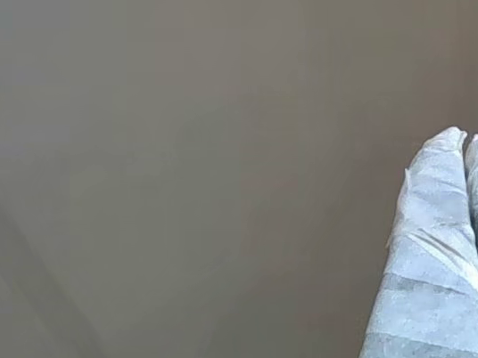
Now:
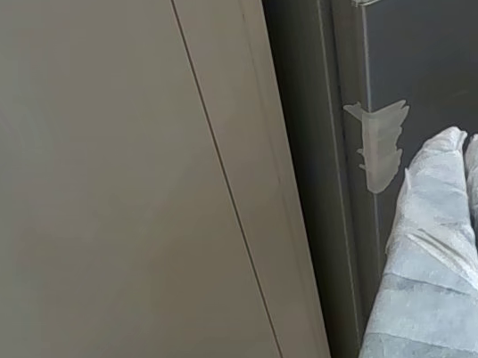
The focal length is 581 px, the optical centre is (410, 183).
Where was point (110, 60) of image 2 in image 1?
[185, 20]
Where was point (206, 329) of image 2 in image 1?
[251, 282]
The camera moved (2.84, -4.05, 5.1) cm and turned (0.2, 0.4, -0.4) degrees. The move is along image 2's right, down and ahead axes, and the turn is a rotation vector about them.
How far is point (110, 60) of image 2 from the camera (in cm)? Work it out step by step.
In image 1: (185, 20)
Lens distortion: small
Corrected for the turn = (185, 20) rotated by (-0.2, -0.4, 0.4) degrees = (182, 20)
Disparity in x = 182 - 110 = 72 px
Pixels from centre = 182 - 410 = -228 px
Depth = (focal length · move right - pixels from centre · move ahead) / disparity = (581 · 2.84 - (-228) · 5.1) / 72 = (1650.04 - (-1162.8)) / 72 = 2812.84 / 72 = 39.1 cm
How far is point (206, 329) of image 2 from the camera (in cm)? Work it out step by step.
In image 1: (251, 282)
Lens distortion: small
Corrected for the turn = (251, 282) rotated by (-0.2, -0.4, 0.4) degrees = (246, 283)
Disparity in y = 283 - 329 = -46 px
Pixels from centre = 283 - 183 = 100 px
Depth = (focal length · move down - pixels from centre · move ahead) / disparity = (581 · (-4.05) - 100 · 5.1) / (-46) = (-2353.05 - 510) / (-46) = -2863.05 / (-46) = 62.2 cm
